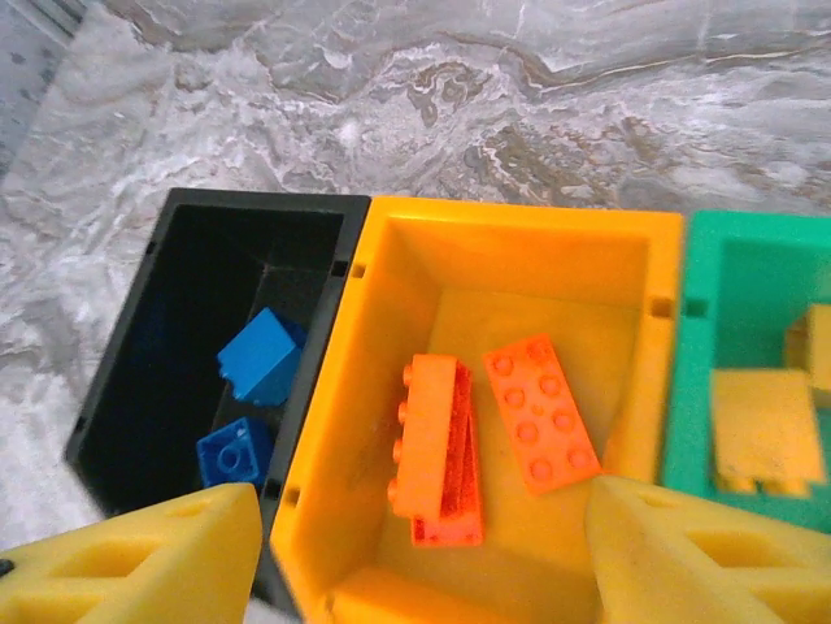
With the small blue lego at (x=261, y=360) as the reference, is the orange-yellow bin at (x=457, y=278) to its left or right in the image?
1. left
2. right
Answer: 2
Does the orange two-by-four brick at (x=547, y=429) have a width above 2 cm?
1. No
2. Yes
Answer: 2
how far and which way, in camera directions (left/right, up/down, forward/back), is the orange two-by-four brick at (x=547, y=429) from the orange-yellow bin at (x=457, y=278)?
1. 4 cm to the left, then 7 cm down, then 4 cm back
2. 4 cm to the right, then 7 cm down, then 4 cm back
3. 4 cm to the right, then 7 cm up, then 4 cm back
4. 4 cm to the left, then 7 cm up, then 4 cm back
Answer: 2
